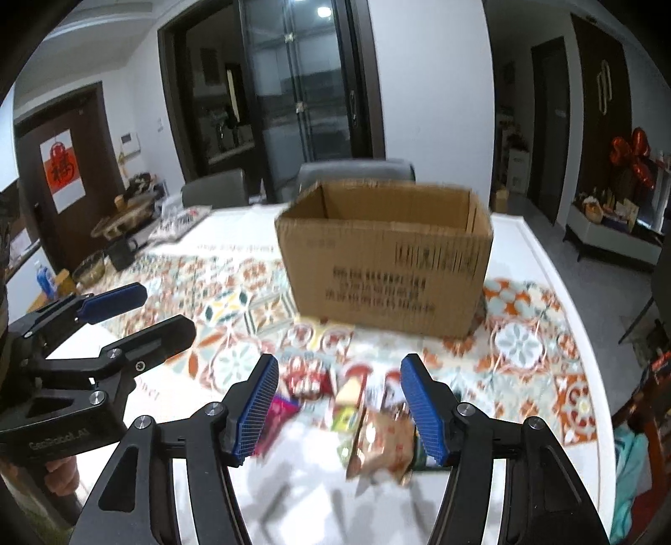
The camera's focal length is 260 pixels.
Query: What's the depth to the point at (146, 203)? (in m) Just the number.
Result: 0.67
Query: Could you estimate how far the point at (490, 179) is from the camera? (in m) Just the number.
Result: 1.14
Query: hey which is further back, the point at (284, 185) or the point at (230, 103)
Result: point at (230, 103)
